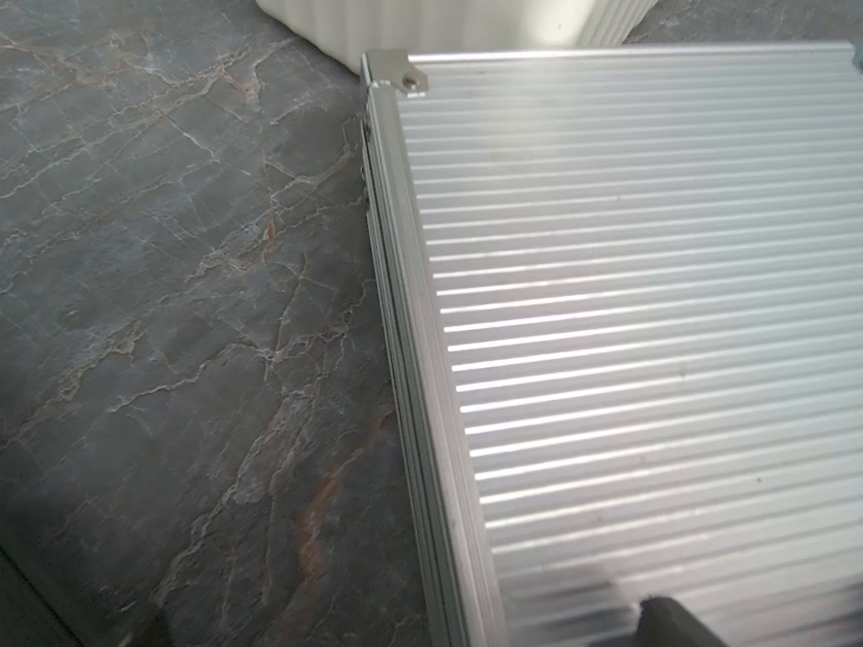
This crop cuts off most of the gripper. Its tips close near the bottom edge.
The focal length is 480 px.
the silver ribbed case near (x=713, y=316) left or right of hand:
Right
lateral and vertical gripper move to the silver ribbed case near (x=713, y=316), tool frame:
Right 8.5 centimeters and up 3.9 centimeters
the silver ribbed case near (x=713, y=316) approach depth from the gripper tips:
5.9 centimeters
